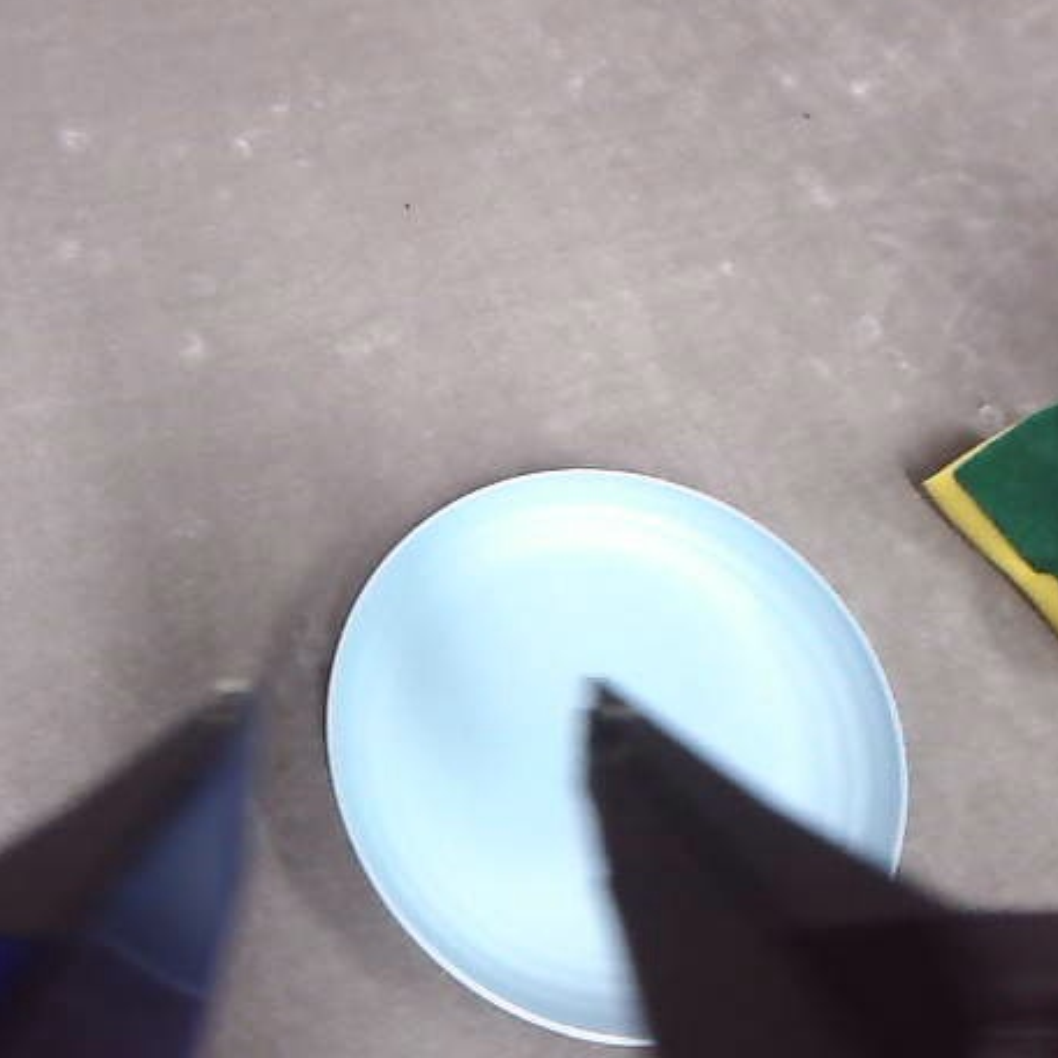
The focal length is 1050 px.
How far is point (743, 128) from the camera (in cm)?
56.1
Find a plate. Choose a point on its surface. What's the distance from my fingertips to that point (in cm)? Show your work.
Where the fingertips would meet: at (418, 715), depth ~ 13.3 cm
Plate: at (548, 581), depth ~ 41.5 cm
Ahead = object depth - fingertip depth = 41.5 - 13.3 = 28.2 cm
Right of the fingertips ~ 5.1 cm
Down from the fingertips ~ 0.4 cm
Distance = sqrt(ahead**2 + right**2 + down**2) = sqrt(28.2**2 + 5.1**2 + 0.4**2) = 28.7 cm
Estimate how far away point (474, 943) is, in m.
0.344
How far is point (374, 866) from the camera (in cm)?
34.4
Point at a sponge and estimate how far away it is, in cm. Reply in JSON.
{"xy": [1033, 499], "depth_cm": 42.4}
